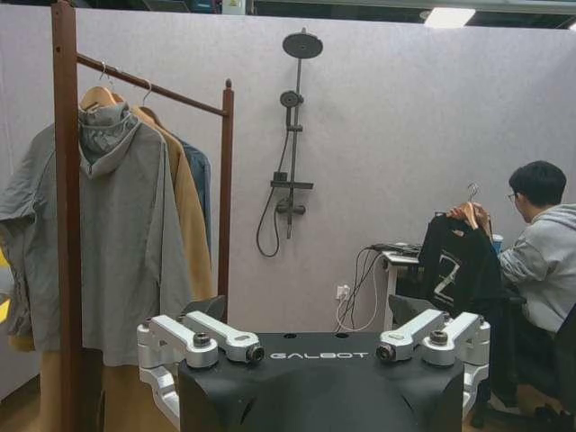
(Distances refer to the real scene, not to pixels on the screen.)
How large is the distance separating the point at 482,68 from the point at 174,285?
232.5 centimetres

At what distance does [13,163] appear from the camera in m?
2.184

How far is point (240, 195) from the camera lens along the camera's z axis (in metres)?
2.366

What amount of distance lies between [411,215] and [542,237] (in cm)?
101.6

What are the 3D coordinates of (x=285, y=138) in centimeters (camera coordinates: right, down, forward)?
(-2.2, -54.2, 231.6)

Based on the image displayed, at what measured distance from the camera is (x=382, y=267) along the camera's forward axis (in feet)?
7.656

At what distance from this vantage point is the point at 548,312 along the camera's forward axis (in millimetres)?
1369

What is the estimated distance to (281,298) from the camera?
2430mm

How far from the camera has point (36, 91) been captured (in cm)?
232.8

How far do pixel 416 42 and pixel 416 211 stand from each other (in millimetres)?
1070

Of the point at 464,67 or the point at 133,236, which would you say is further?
the point at 464,67

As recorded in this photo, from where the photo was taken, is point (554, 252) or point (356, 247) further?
point (356, 247)

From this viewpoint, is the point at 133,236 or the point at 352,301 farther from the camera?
the point at 352,301

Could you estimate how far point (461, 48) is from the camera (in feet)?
7.290

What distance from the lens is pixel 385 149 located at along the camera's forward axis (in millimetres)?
2304

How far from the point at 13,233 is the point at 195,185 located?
495 mm

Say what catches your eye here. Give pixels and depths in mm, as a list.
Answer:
- black garment [459, 265]: 1506 mm

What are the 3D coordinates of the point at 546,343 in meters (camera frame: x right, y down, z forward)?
(1.051, 0.499, 1.435)
